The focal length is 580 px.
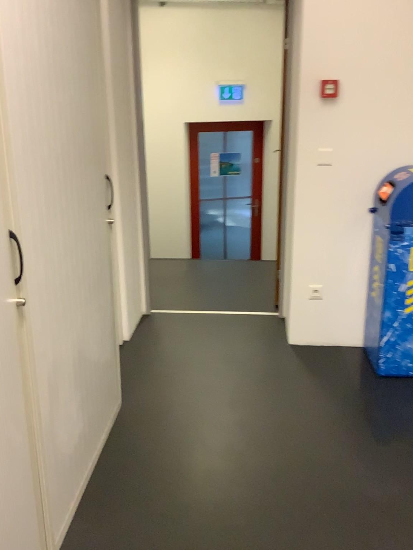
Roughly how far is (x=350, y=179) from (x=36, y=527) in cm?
232

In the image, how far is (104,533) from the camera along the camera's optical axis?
2069 millimetres

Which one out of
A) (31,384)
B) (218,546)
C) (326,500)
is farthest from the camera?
(326,500)

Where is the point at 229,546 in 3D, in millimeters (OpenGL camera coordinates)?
(79, -941, -2002)

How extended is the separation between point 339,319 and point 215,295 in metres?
1.13

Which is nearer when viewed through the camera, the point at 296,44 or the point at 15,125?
the point at 15,125

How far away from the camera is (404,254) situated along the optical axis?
2.90 meters

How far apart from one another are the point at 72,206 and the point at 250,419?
4.43 feet

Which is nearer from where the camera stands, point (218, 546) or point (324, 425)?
point (218, 546)

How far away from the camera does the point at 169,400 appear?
115 inches

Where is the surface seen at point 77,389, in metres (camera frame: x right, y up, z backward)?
(-0.48, -0.43, -2.18)

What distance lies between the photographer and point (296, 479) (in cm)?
233

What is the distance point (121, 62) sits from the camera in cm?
317

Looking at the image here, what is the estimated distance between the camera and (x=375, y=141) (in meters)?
3.11

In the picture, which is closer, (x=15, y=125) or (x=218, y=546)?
(x=15, y=125)

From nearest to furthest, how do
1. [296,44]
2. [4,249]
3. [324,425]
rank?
[4,249], [324,425], [296,44]

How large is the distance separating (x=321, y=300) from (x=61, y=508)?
6.35 ft

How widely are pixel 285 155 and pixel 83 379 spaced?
2.06m

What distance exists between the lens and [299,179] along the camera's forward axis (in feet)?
10.6

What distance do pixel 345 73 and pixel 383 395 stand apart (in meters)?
1.69

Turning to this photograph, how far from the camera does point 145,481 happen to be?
2325 millimetres

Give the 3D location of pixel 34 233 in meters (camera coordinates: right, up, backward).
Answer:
(-0.50, 0.12, -1.70)

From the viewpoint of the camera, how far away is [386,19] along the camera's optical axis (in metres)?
2.92
